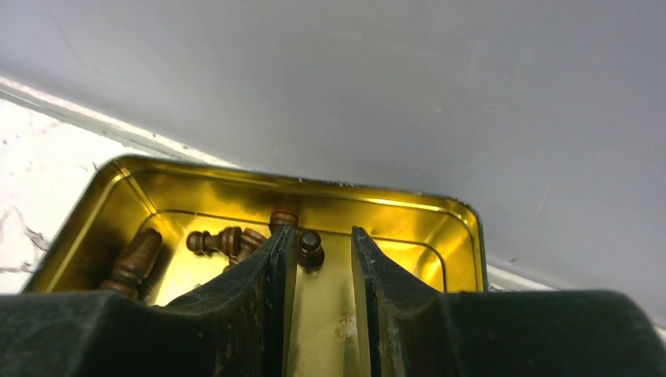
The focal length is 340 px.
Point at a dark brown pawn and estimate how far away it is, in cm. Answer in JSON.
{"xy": [135, 262], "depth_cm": 16.3}
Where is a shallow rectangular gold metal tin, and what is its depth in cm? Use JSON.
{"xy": [179, 198], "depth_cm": 18.4}
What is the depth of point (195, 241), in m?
0.178
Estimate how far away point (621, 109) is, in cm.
10.9
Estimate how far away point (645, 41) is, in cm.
9.3
